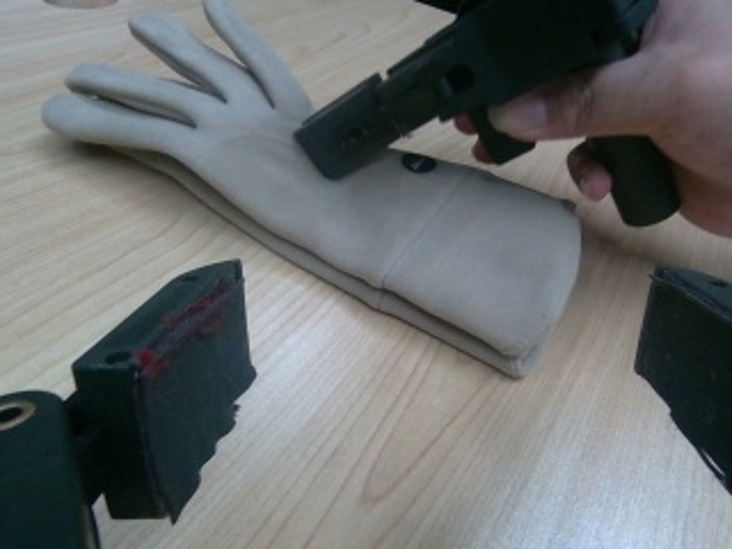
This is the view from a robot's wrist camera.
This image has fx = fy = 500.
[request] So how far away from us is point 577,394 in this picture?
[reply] Estimated at 6.6in.
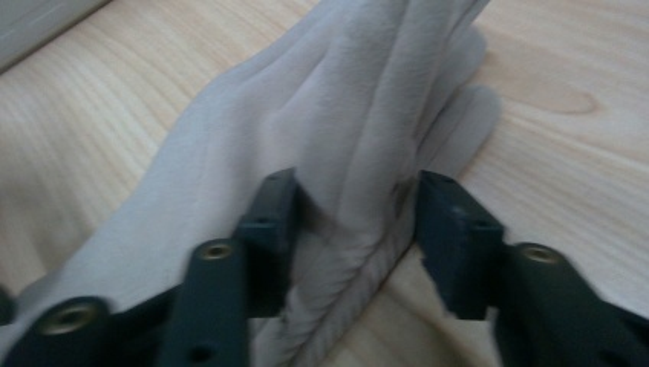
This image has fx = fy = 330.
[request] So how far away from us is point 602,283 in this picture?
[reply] Estimated at 3.7in.
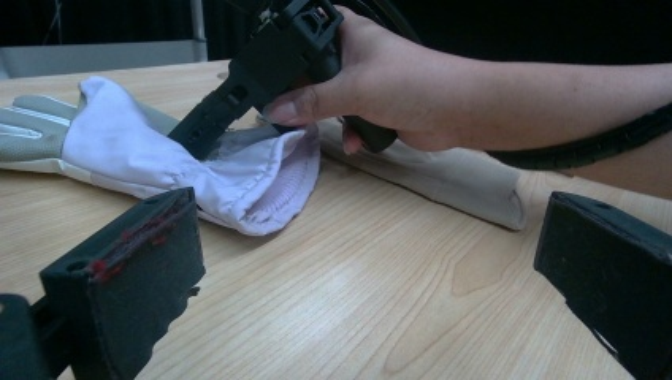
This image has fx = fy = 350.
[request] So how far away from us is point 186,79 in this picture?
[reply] Estimated at 17.0in.
